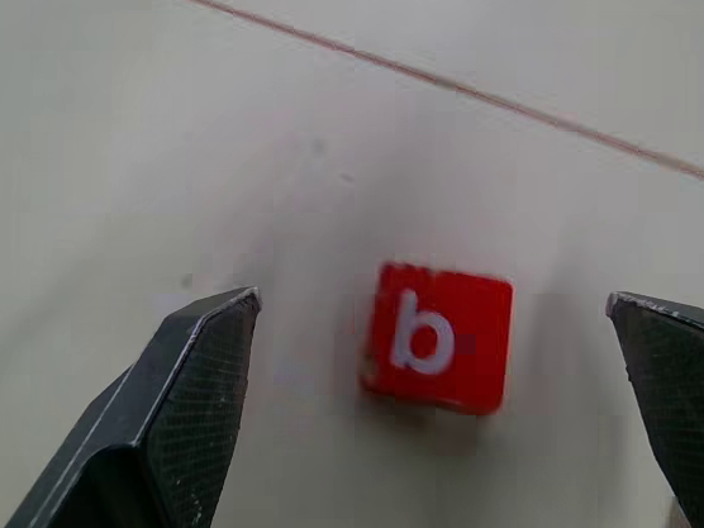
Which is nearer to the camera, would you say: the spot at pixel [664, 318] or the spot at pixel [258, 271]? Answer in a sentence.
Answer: The spot at pixel [664, 318] is in front.
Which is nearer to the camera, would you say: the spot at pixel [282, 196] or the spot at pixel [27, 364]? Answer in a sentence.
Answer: The spot at pixel [27, 364] is in front.
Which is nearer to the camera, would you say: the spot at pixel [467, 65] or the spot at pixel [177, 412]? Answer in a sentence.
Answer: The spot at pixel [177, 412] is in front.
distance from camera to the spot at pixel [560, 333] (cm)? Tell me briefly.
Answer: Approximately 12 cm.
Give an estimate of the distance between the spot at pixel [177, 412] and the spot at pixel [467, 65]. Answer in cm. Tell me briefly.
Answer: Around 15 cm.
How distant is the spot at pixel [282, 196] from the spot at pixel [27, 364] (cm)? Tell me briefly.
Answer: Around 8 cm.
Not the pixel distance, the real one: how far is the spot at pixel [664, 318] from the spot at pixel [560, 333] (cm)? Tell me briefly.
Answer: Close to 3 cm.
